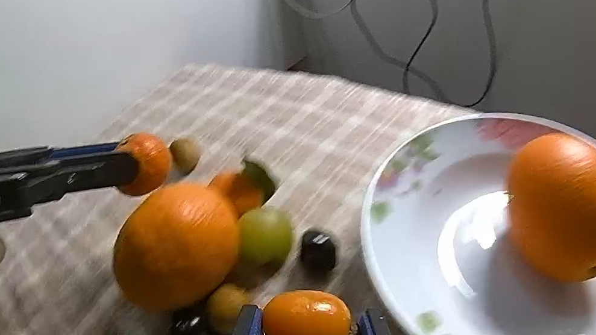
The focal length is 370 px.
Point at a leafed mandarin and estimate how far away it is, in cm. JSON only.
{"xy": [238, 190], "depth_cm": 22.4}
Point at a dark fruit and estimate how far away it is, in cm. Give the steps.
Position in the image: (319, 249)
Edges: (317, 274), (319, 230)
Apparent span = sqrt((319 - 317)**2 + (274 - 230)**2) = 44 px
True span ~ 2.4 cm
Distance from the camera = focal length * true span / apparent span = 370 * 2.4 / 44 = 20.2 cm
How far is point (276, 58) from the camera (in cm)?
64.4
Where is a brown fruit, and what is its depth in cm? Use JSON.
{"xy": [226, 304], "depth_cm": 18.0}
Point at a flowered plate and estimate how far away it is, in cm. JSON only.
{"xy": [431, 325], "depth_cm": 14.5}
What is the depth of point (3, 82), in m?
0.296
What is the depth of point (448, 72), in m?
0.531
